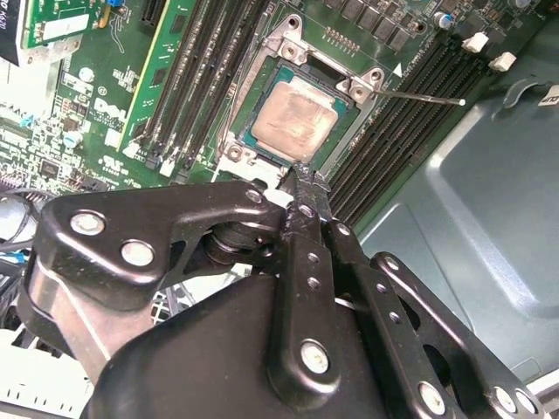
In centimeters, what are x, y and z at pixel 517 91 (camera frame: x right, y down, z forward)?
(12.8, -6.3, 18.4)

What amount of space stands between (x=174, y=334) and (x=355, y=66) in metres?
0.183

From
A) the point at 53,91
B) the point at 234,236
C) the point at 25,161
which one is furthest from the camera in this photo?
the point at 25,161

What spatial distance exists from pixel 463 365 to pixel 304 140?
6.11 inches

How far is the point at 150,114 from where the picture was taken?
8.10 inches

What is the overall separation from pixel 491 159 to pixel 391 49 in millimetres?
82

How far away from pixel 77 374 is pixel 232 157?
18.8 cm

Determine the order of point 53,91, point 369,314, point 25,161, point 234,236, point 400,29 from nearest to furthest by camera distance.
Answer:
point 369,314
point 234,236
point 400,29
point 53,91
point 25,161

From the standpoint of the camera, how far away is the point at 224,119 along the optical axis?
0.216 meters

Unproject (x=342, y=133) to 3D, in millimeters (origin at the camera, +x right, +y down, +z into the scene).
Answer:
(41, -48, 221)

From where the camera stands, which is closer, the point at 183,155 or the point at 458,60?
the point at 458,60

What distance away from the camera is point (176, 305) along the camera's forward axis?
24.3cm

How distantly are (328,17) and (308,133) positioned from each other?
0.064m

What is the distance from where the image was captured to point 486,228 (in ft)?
0.563

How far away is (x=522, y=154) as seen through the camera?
0.561 feet

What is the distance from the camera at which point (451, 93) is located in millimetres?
206

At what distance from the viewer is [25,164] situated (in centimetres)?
23.7

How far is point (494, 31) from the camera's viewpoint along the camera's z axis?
7.24 inches

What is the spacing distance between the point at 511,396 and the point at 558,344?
0.054 meters

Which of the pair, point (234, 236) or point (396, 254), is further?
point (396, 254)

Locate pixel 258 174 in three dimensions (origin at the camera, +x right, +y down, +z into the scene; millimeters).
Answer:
(-13, -22, 230)

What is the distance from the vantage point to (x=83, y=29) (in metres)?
0.162

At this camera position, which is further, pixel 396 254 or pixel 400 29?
pixel 396 254
